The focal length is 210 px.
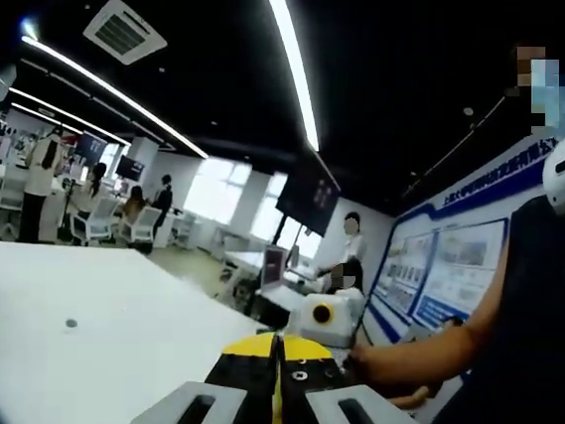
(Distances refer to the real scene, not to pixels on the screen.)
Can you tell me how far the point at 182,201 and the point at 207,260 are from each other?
1.862 metres

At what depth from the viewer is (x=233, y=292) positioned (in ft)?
7.915

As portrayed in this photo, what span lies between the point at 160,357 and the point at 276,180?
4728 mm

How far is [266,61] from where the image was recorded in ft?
6.228

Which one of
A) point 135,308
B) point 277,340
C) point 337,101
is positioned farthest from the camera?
point 337,101

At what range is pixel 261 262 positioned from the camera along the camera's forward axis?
2.489 meters

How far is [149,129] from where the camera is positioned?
4.531 metres

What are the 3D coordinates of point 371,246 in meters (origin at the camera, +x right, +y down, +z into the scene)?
(1.904, 0.703, 4.148)

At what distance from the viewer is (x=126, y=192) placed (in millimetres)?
3023

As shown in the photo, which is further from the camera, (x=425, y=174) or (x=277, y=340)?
(x=425, y=174)

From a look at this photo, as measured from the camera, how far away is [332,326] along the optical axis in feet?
0.716

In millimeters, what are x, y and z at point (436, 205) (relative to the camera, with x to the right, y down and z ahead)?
(2139, -162, 2361)

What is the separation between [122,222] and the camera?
2.414 m

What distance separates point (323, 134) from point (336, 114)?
59.7 centimetres

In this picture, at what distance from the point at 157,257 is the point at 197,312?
117.49 inches

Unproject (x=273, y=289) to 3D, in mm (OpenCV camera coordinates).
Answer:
(-49, 424, 1100)

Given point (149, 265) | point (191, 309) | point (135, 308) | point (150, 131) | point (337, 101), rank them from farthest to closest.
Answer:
point (150, 131) → point (337, 101) → point (149, 265) → point (191, 309) → point (135, 308)

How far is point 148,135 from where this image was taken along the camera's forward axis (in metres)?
4.844

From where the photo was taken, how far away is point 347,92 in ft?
6.543

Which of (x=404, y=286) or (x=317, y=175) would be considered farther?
(x=404, y=286)

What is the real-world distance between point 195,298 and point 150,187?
18.760ft

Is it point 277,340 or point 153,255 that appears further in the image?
point 153,255

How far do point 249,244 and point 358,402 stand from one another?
14.922 ft
